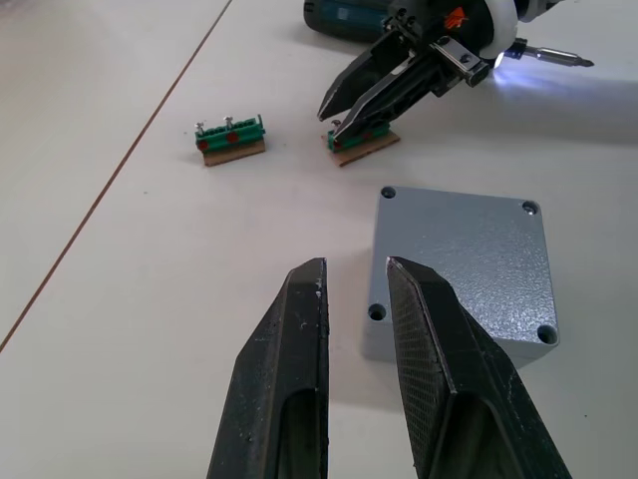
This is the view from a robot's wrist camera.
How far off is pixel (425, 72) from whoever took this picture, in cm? 23.5 centimeters
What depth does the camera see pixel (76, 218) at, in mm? 262 millimeters
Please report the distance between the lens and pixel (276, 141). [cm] 29.4 centimeters
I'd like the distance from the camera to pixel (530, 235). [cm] 17.8 centimeters
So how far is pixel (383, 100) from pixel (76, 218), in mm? 216 millimeters
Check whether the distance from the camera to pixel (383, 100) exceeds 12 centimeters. yes
